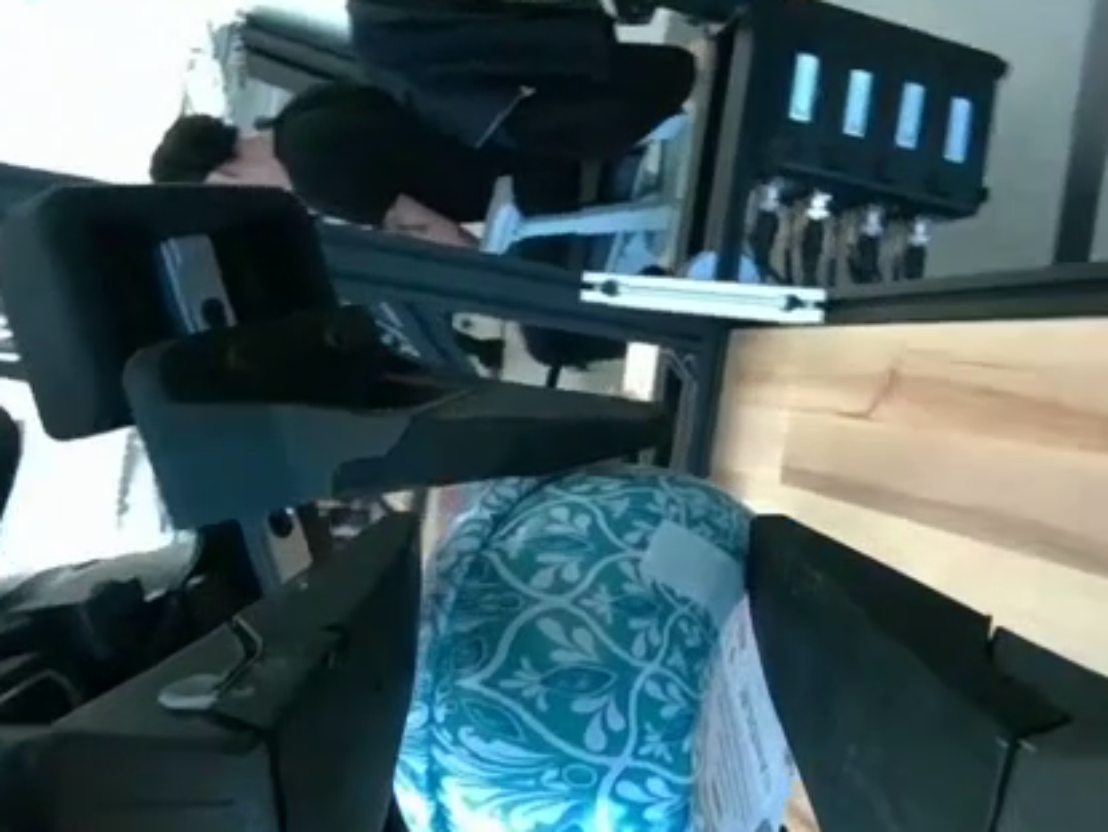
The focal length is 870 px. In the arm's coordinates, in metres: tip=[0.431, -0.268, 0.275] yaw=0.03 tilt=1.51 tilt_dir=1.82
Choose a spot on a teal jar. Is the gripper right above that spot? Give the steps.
Teal jar: pixel (576, 670)
Spot straight below the gripper: (608, 560)
Error right in the image ≈ -0.003 m
Error up in the image ≈ -0.017 m
Image right, in the arm's axes = (cos(yaw), sin(yaw)) = (cos(0.03), sin(0.03)) = (1.000, 0.030)
Image up, in the arm's axes = (-sin(yaw), cos(yaw)) = (-0.030, 1.000)
Move = error right × image right + error up × image up = -0.003 × (1.000, 0.030) + (-0.017) × (-0.030, 1.000) = (-0.002, -0.017) m
New position = tip + move = (0.431, -0.268) + (-0.002, -0.017) = (0.429, -0.285) m
Distance to move = √((-0.002)² + (-0.017)²) = 0.017 m
Lined up (within 0.02 m)? 0.017 < 0.02, so yes
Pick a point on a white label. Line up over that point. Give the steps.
White label: pixel (718, 600)
Spot straight below the gripper: (608, 560)
Error right in the image ≈ 0.005 m
Error up in the image ≈ -0.008 m
Image right, in the arm's axes = (cos(yaw), sin(yaw)) = (cos(0.03), sin(0.03)) = (1.000, 0.030)
Image up, in the arm's axes = (-sin(yaw), cos(yaw)) = (-0.030, 1.000)
Move = error right × image right + error up × image up = 0.005 × (1.000, 0.030) + (-0.008) × (-0.030, 1.000) = (0.005, -0.008) m
New position = tip + move = (0.431, -0.268) + (0.005, -0.008) = (0.436, -0.276) m
Distance to move = √(0.005² + (-0.008)²) = 0.009 m
Lined up before moving (within 0.02 m)? 0.009 < 0.02, so yes
